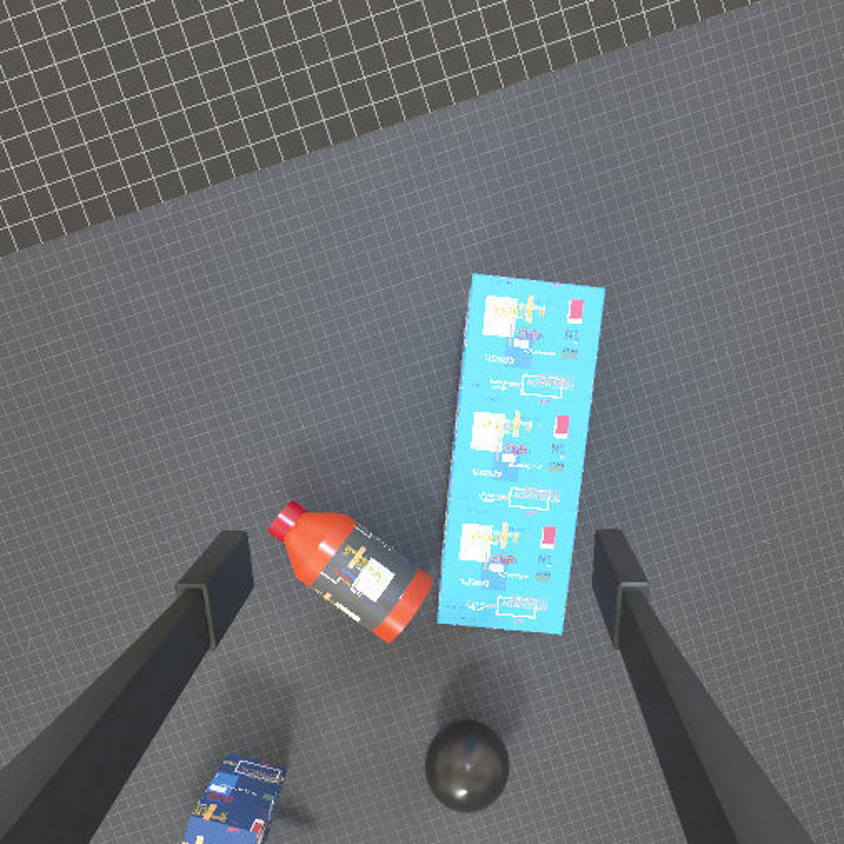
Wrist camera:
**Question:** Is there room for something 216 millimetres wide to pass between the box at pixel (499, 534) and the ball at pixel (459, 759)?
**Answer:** no

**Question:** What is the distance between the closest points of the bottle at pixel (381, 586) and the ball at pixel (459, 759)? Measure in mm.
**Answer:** 86

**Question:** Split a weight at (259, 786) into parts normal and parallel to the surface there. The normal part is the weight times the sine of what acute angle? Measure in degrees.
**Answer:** 0

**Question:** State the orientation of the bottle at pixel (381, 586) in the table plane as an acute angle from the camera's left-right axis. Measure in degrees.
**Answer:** 37

